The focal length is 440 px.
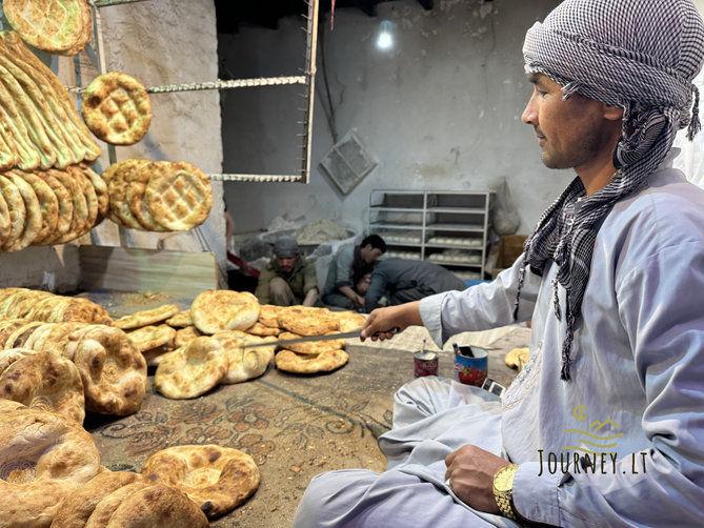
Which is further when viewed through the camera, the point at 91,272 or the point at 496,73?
the point at 496,73

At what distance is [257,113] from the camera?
1024cm

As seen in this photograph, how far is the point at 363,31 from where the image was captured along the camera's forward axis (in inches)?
357

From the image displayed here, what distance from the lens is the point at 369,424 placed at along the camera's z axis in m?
2.29

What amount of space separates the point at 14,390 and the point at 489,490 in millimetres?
1732

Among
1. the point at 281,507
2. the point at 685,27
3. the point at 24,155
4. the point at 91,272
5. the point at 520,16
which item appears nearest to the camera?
the point at 685,27

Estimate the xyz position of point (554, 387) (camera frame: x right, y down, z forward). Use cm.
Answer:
(62, 38, 135)

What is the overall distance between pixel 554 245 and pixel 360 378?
5.36ft

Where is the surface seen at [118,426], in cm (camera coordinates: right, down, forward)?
(-119, 82, 224)

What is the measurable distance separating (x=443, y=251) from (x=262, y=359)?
625 centimetres

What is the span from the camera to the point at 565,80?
4.10ft

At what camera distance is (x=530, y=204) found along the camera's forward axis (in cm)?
831

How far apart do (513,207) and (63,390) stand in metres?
7.93

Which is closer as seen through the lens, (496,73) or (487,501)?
(487,501)

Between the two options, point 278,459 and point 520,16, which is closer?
point 278,459

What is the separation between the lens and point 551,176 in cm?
814

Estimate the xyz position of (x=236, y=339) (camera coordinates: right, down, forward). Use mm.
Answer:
(-766, 498, 2923)

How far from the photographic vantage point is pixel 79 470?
1.41 meters

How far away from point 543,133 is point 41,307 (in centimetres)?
298

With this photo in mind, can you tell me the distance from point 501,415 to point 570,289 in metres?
0.78

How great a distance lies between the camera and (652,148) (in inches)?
44.5

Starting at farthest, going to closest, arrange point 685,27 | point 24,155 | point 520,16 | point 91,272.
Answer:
point 520,16 > point 91,272 > point 24,155 > point 685,27

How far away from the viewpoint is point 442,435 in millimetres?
1754
